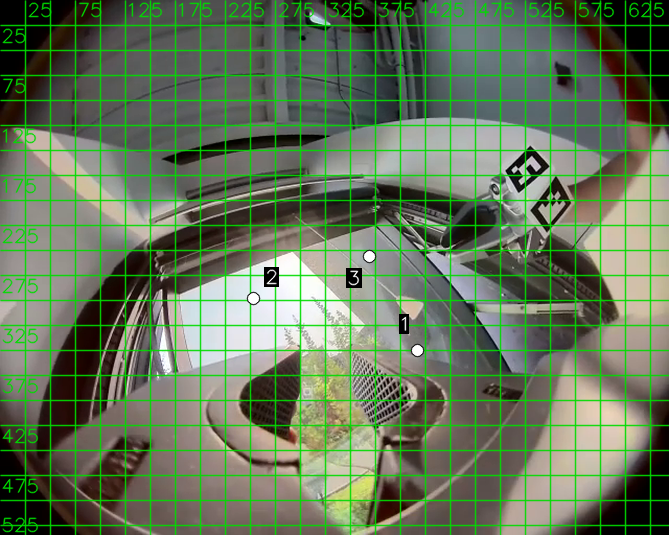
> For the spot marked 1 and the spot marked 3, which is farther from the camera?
spot marked 3
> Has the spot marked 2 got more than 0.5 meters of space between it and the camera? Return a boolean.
false
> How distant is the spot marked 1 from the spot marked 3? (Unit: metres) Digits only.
0.29
